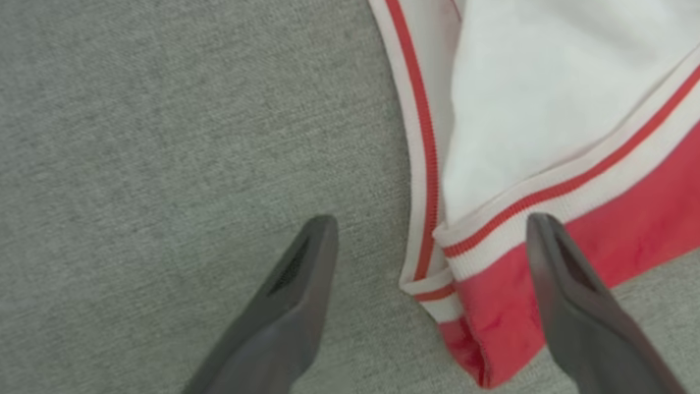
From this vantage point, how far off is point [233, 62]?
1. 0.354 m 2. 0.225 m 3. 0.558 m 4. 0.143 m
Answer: 4.
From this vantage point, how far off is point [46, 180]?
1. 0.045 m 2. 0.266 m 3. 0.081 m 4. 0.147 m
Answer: 4.
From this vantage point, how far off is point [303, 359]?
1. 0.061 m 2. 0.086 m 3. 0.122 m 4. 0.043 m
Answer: 2.
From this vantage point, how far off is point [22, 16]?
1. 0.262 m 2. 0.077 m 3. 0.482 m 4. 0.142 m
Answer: 4.
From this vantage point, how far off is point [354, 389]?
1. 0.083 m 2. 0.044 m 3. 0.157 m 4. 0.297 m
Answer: 3.
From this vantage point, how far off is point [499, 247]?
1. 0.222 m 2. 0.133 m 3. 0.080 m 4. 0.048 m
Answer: 2.
